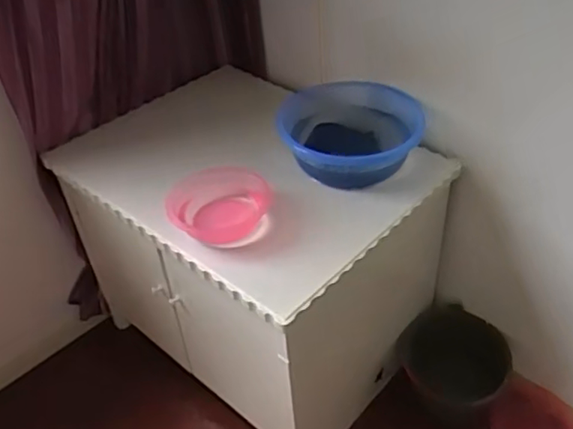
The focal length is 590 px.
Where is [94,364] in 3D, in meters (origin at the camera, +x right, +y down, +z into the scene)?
(-0.558, 0.442, 1.811)

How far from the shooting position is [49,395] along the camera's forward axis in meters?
1.75

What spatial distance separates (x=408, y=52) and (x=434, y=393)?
0.94 meters

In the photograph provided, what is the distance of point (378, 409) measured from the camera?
5.214 ft

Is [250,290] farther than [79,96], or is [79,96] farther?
[79,96]

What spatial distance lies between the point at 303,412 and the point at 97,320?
82.7cm

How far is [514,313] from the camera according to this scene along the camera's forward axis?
5.171ft

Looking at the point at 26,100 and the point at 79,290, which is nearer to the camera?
the point at 26,100

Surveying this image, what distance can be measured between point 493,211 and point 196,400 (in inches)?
38.64

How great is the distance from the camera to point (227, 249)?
1.20 metres

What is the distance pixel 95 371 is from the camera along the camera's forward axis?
5.897 ft

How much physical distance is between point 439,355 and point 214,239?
79.1 centimetres

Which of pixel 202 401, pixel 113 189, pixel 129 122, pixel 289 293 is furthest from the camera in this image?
pixel 202 401

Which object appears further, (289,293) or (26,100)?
(26,100)

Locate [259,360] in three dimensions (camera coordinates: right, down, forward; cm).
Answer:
(-6.0, 34.5, 141.3)

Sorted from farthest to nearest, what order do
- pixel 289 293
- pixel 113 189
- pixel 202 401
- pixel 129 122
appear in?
pixel 202 401, pixel 129 122, pixel 113 189, pixel 289 293

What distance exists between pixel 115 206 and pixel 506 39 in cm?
99.8

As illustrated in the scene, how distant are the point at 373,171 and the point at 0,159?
875 millimetres

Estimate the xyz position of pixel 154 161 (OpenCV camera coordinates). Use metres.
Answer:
(-0.305, -0.126, 1.412)

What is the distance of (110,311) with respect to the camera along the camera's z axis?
1.89 m

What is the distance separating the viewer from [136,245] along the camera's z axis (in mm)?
1348

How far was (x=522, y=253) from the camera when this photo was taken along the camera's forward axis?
156.0 centimetres

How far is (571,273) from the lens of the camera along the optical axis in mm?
1513
